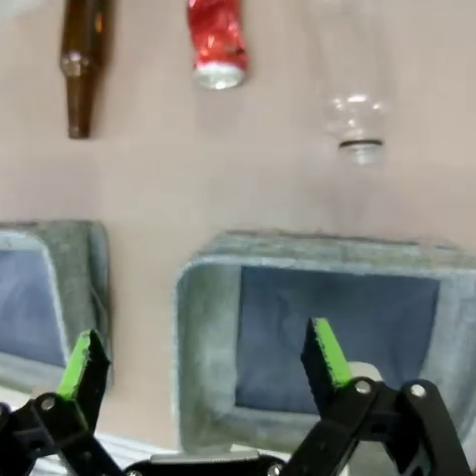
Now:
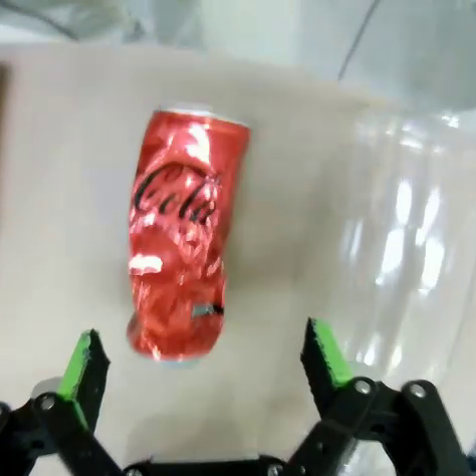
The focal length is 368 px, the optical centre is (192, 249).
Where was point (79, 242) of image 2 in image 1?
[163, 57]
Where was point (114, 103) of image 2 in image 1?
out of view
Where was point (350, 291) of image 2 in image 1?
[327, 50]
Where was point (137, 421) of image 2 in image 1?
[208, 169]
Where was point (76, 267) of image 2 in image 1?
[162, 71]
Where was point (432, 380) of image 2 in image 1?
[424, 112]
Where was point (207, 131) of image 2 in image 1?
out of view
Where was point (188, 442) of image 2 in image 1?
[248, 182]
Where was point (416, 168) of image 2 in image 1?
out of view
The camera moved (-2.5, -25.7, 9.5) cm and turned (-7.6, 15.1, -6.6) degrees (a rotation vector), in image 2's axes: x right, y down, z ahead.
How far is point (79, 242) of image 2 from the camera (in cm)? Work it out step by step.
In image 1: (163, 57)
Lens distortion: too large to triangulate
Depth by eye ≈ 22.0 cm
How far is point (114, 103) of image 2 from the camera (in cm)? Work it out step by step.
In image 1: out of view, so can't triangulate
Depth by eye ≈ 20.0 cm
